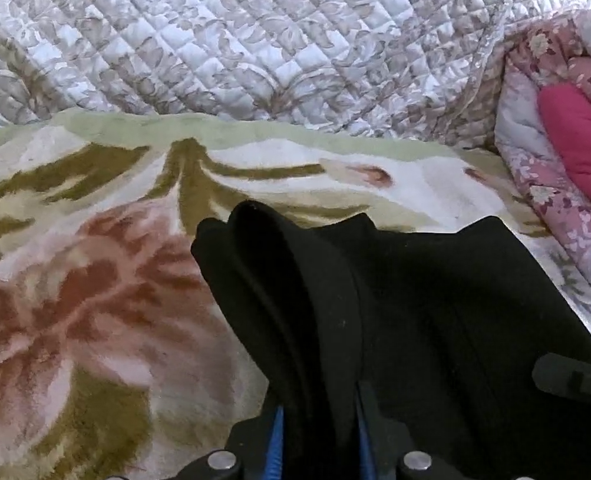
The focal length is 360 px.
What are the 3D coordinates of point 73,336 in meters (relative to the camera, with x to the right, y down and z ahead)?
(-0.116, 0.045, 0.158)

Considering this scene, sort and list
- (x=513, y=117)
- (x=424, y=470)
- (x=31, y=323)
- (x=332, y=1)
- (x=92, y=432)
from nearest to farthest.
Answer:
(x=424, y=470) → (x=92, y=432) → (x=31, y=323) → (x=332, y=1) → (x=513, y=117)

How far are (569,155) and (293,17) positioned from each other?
0.381 metres

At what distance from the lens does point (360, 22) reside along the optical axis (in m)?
0.354

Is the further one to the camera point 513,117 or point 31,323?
point 513,117

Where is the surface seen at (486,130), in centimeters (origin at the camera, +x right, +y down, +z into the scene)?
(29.1, -18.1, 49.3)

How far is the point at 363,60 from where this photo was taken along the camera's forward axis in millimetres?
381

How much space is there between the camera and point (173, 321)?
17.9 cm

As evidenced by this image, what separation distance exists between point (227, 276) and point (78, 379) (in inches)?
3.78

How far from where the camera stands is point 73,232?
0.215 metres

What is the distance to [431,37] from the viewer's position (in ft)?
1.268

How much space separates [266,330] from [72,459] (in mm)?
108

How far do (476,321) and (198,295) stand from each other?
148 millimetres

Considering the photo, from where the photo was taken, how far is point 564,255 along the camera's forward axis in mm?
340

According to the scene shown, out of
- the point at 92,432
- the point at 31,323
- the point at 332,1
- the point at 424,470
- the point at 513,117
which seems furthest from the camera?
the point at 513,117

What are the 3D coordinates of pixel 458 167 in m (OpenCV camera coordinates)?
(0.190, -0.091, 0.393)

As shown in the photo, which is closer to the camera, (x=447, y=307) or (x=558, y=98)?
(x=447, y=307)

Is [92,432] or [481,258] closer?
[92,432]

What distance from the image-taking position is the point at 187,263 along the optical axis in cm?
21.4

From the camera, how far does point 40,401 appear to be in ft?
0.427

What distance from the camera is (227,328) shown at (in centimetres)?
18.4

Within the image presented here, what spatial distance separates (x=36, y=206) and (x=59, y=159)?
50 mm

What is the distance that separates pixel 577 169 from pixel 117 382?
1.719 feet
